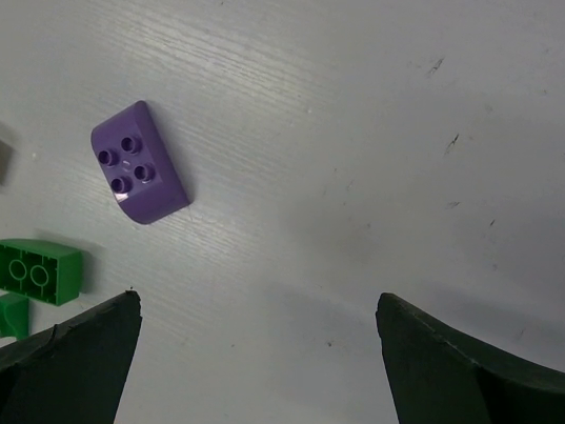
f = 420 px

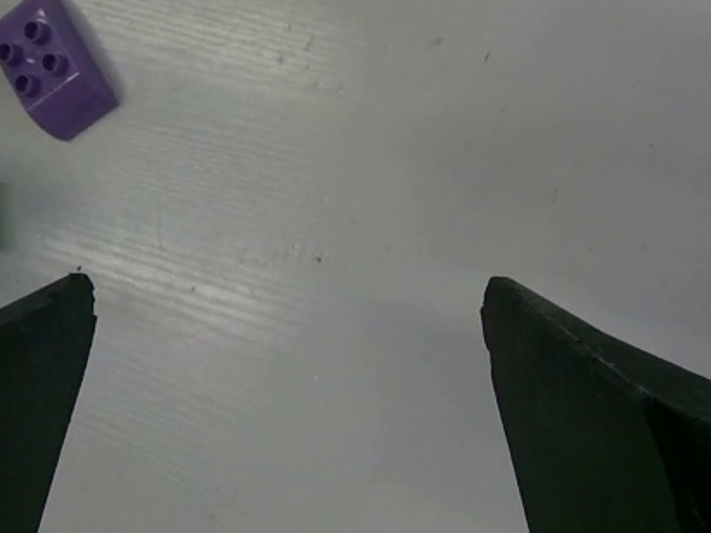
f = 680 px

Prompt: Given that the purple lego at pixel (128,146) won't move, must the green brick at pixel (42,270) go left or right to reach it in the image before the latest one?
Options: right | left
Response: right

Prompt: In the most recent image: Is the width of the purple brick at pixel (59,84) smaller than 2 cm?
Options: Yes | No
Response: No

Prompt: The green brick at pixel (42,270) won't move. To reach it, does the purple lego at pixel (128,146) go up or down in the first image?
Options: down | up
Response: down

